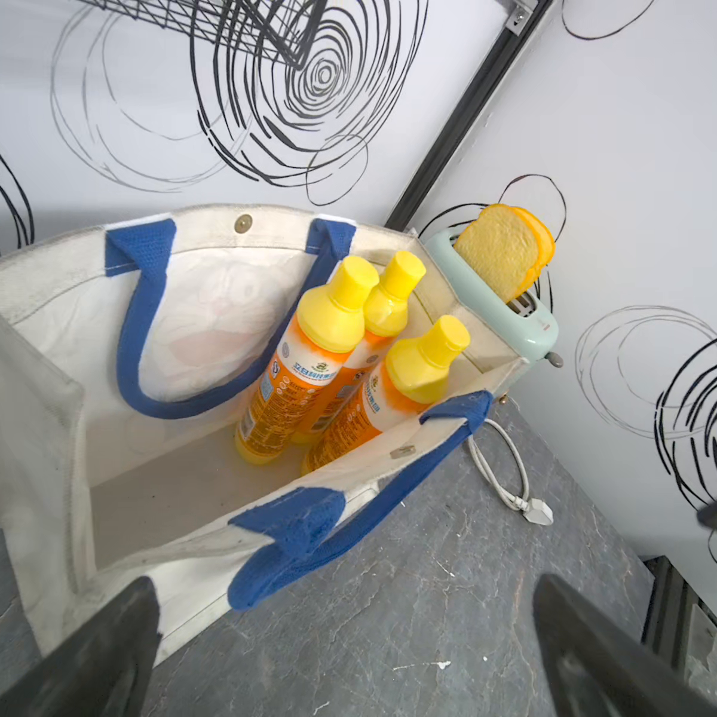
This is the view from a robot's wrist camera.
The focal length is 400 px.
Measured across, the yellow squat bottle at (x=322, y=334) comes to 5.0 cm.
